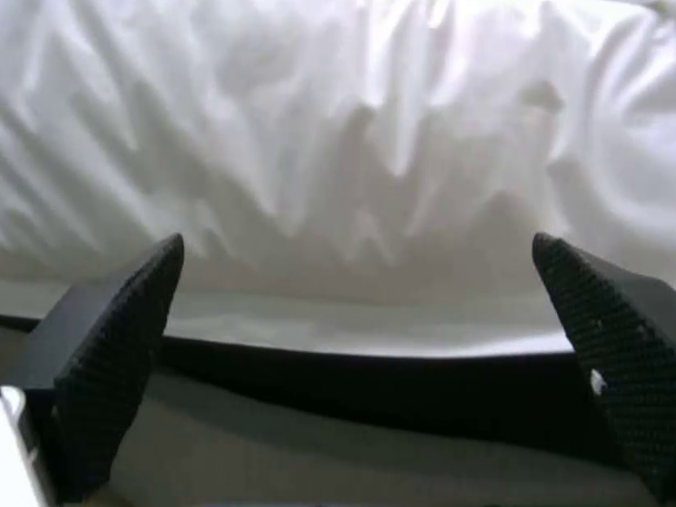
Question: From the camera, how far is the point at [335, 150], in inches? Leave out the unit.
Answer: 12.6

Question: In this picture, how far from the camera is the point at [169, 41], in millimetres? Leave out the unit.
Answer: 321

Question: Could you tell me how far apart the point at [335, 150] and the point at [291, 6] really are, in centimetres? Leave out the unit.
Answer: 9.6

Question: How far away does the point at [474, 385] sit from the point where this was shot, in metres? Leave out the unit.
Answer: 0.361

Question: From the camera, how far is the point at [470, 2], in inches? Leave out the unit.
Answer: 12.9

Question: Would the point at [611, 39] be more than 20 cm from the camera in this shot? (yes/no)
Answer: yes

